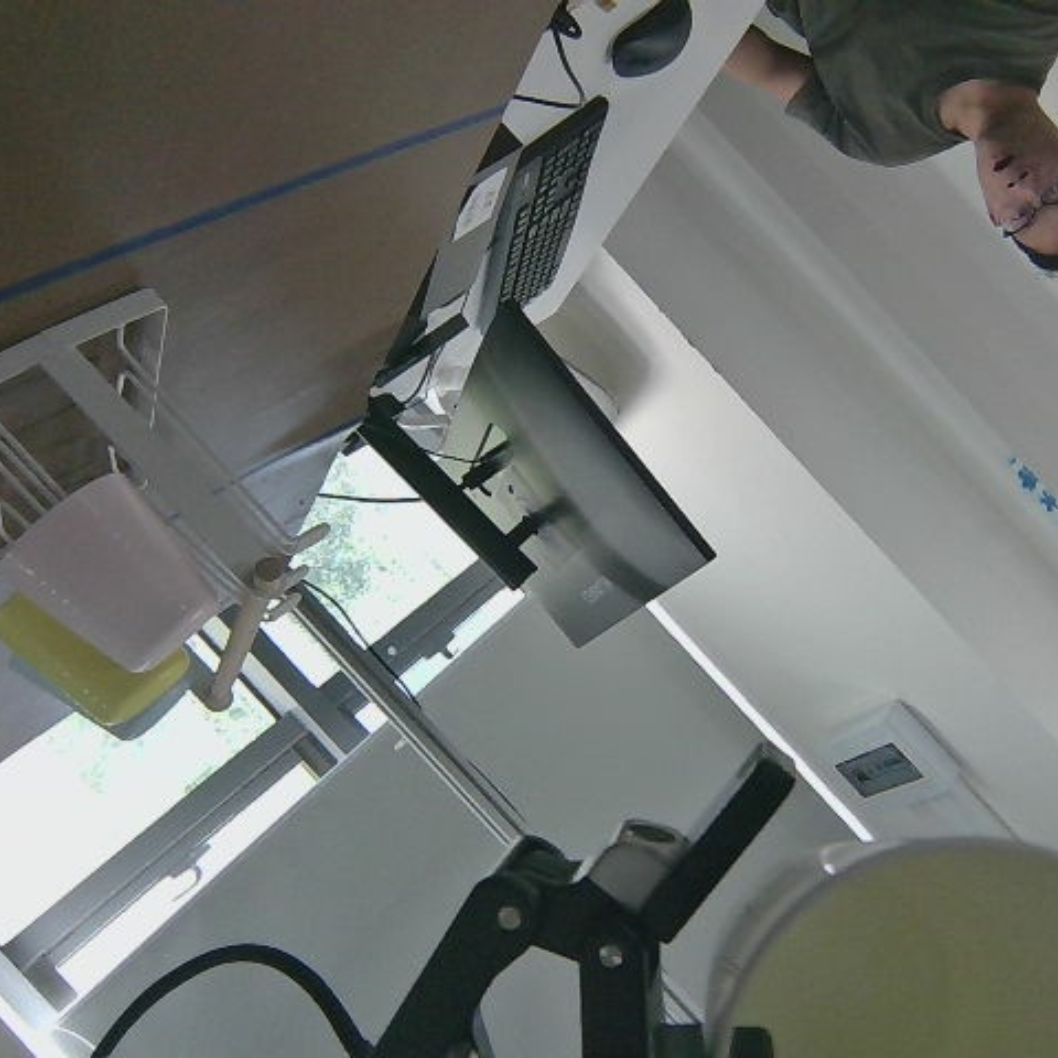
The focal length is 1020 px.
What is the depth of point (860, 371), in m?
2.489
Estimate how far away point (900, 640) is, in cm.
245.0
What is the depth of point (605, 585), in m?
1.171
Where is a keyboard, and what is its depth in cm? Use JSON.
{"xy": [552, 170], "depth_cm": 114.3}
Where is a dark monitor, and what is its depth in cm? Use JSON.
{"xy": [560, 483], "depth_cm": 108.7}
